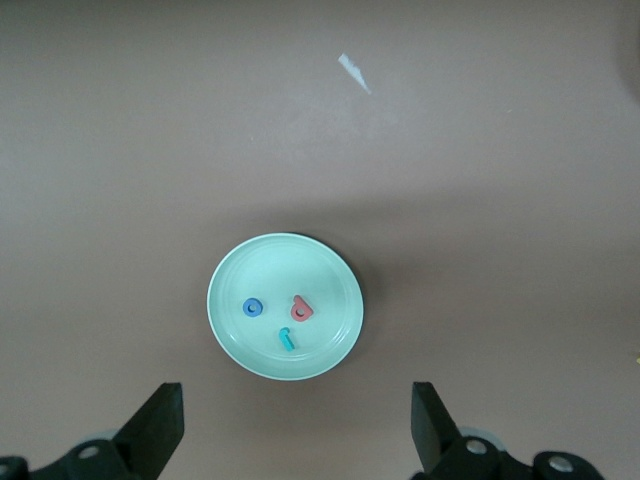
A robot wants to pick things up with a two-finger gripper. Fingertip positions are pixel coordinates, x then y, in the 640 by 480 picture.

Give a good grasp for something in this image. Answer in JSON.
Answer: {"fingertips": [[283, 252], [287, 224]]}

